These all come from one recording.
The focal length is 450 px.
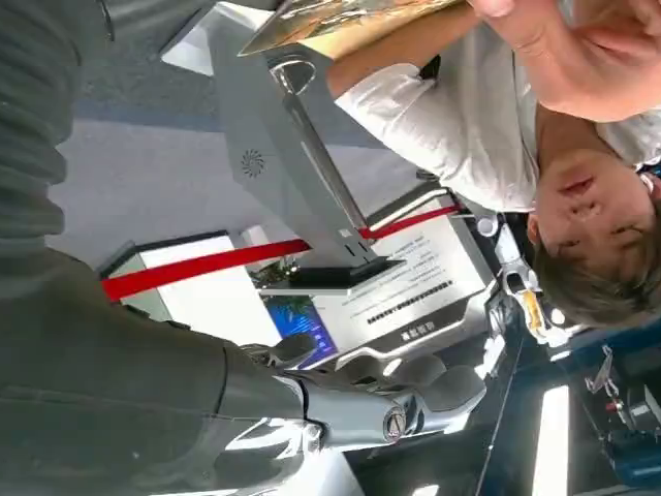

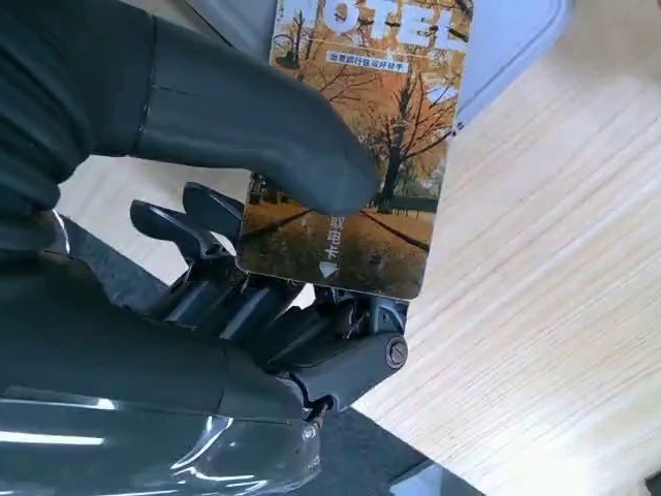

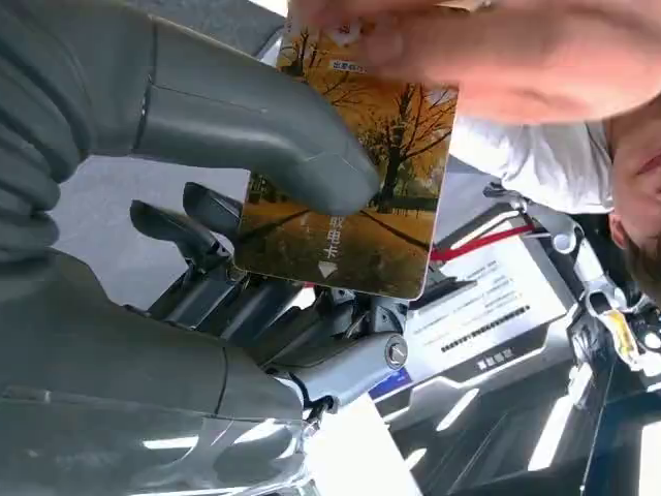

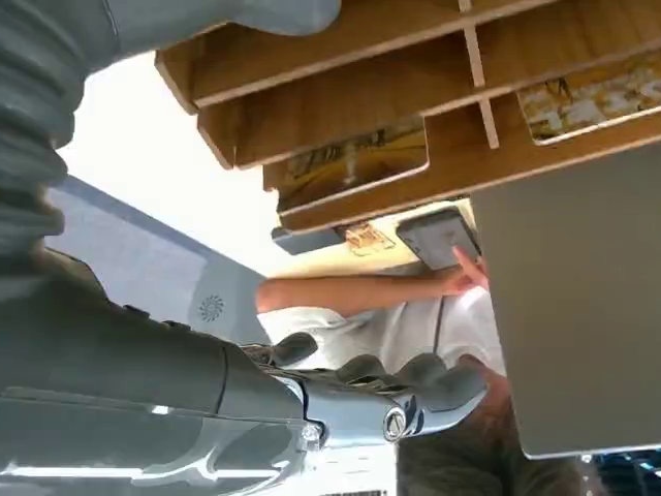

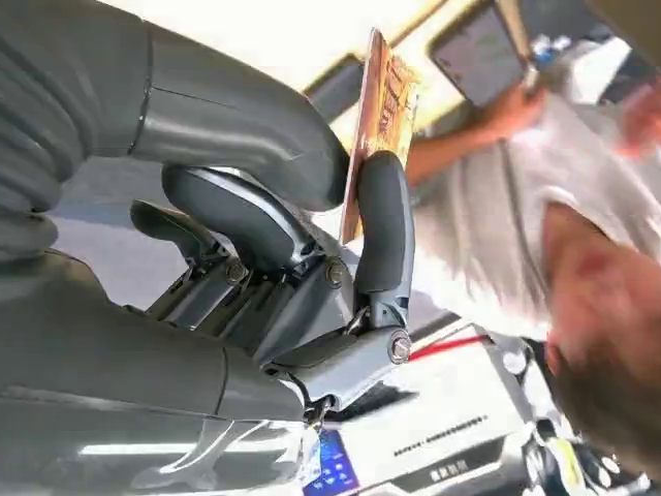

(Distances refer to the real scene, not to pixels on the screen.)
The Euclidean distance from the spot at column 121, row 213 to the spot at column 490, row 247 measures 1.59 m.
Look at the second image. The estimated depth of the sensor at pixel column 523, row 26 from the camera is 0.14 m.
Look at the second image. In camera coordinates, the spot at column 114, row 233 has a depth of 0.22 m.
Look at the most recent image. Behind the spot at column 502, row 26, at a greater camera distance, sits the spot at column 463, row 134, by 0.14 m.
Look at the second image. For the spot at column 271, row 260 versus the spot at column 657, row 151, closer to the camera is the spot at column 271, row 260.
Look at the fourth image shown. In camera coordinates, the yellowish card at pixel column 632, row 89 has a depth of 0.12 m.
